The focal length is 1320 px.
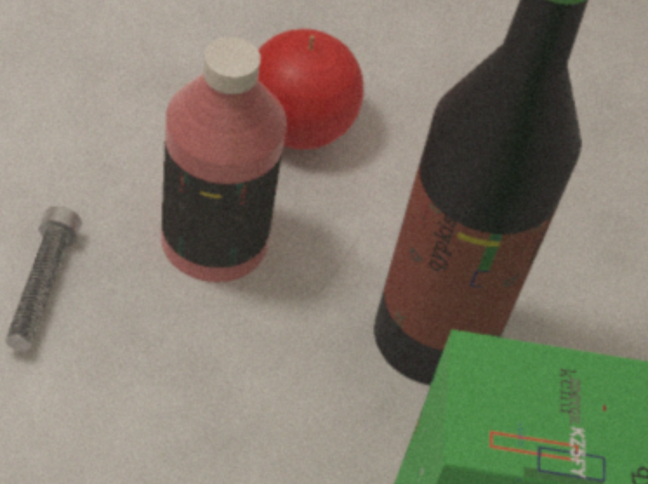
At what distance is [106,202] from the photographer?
84.8 cm

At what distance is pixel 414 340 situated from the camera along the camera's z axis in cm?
76.6

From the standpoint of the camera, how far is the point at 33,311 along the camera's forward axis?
768 millimetres

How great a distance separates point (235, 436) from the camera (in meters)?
0.756

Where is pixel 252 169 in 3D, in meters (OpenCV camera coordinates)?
(-0.040, -0.041, 0.742)

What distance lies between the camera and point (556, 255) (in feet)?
2.849

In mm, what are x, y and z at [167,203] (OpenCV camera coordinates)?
(-94, -23, 788)

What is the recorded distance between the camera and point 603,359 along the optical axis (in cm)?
46.2

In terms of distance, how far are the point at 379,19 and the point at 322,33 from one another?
0.417 ft

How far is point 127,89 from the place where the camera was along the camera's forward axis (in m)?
0.911

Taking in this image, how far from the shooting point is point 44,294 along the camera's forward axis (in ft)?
2.553

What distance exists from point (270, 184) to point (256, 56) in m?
0.085
